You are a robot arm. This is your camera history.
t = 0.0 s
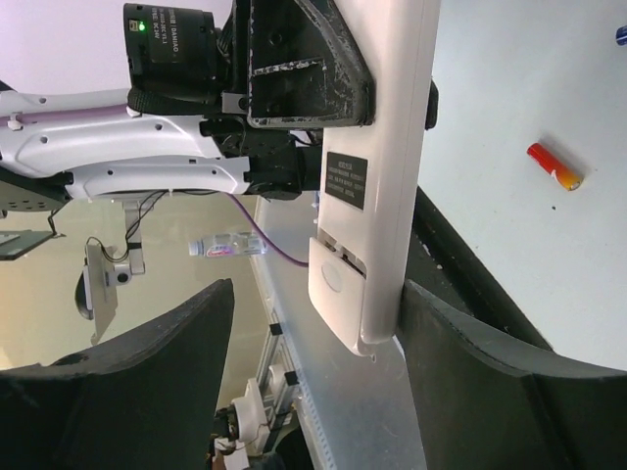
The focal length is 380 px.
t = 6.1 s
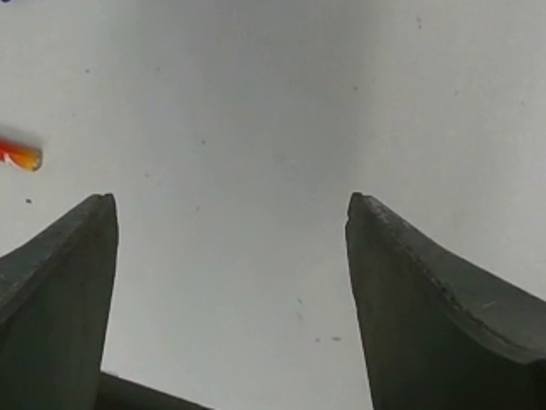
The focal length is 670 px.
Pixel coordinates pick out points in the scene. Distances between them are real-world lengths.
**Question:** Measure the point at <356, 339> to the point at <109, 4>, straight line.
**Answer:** ~20.5 centimetres

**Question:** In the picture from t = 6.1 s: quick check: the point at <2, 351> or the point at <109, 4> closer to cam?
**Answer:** the point at <2, 351>

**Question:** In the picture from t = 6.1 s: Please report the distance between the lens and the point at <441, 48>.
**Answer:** ~29.7 centimetres

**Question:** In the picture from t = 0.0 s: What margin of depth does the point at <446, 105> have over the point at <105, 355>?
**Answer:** ~29.4 centimetres

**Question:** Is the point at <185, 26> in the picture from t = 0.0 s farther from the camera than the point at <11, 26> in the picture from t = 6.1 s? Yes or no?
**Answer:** no

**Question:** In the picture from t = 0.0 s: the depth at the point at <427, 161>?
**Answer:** ~39.8 centimetres

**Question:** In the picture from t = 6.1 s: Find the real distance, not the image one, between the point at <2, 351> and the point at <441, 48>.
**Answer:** ~25.9 centimetres

